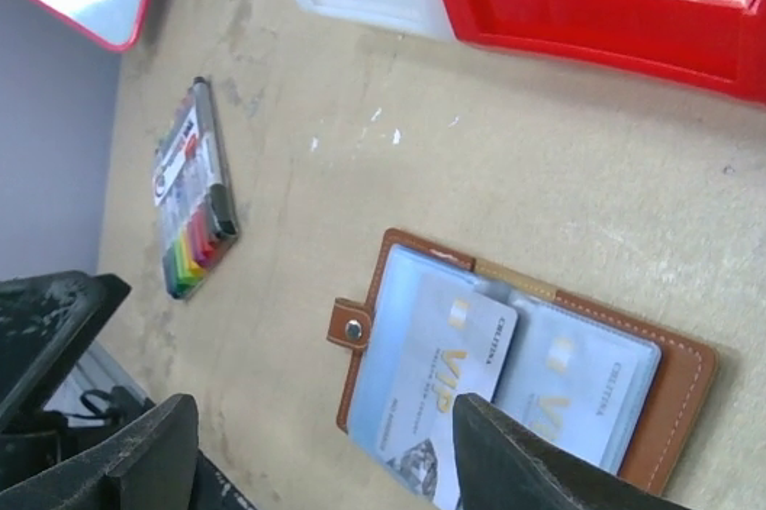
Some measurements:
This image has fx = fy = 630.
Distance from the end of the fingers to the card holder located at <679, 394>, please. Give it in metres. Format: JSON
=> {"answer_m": 0.107}
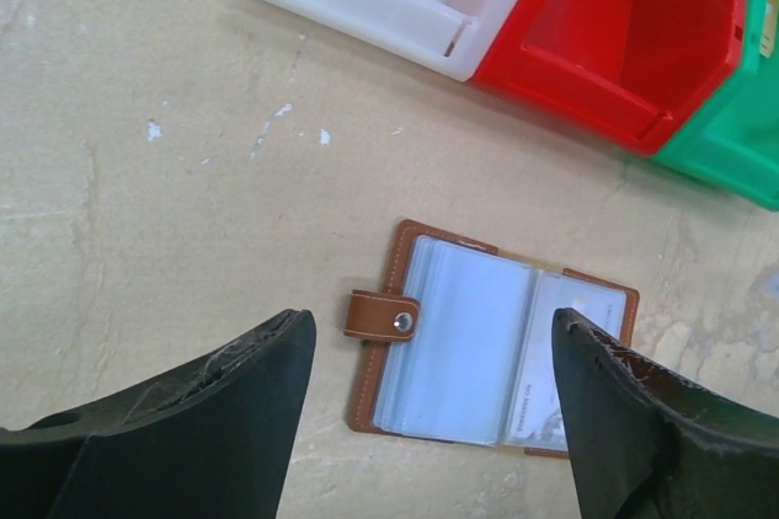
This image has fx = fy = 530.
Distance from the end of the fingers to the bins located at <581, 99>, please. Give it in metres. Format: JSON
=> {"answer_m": 0.166}
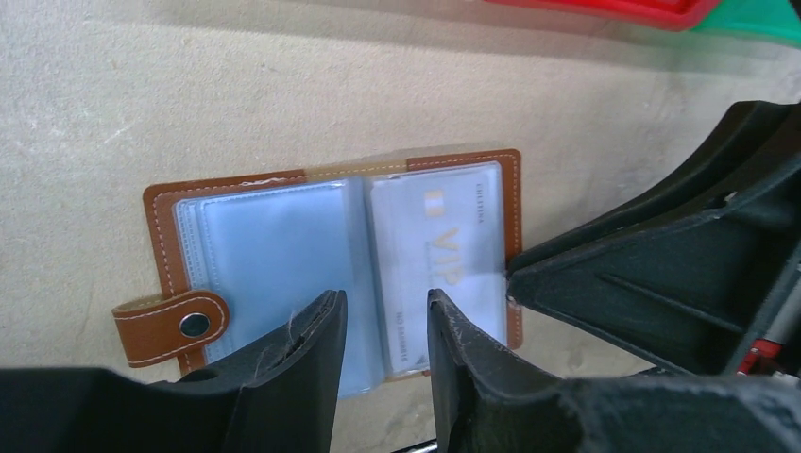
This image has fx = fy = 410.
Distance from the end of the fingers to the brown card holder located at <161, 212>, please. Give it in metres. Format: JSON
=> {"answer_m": 0.088}
